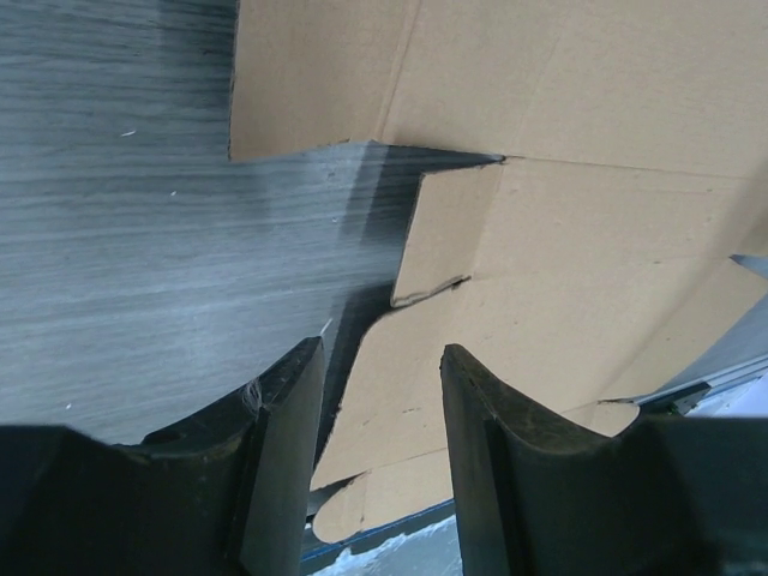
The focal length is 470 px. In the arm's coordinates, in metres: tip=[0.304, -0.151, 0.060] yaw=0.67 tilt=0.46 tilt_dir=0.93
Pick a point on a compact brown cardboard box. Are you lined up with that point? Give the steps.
Compact brown cardboard box: at (571, 261)
Where the gripper would land: (320, 246)
Error right in the image ≈ 0.146 m
Error up in the image ≈ -0.057 m
Image right, in the arm's axes = (cos(yaw), sin(yaw)) = (cos(0.67), sin(0.67)) = (0.784, 0.621)
Image up, in the arm's axes = (-sin(yaw), cos(yaw)) = (-0.621, 0.784)
Move = error right × image right + error up × image up = 0.146 × (0.784, 0.621) + (-0.057) × (-0.621, 0.784) = (0.150, 0.046) m
Goal = tip + move = (0.304, -0.151) + (0.150, 0.046) = (0.454, -0.105) m
Distance to move = √(0.150² + 0.046²) = 0.157 m
Lined up (within 0.02 m)? 0.157 ≥ 0.02, so no
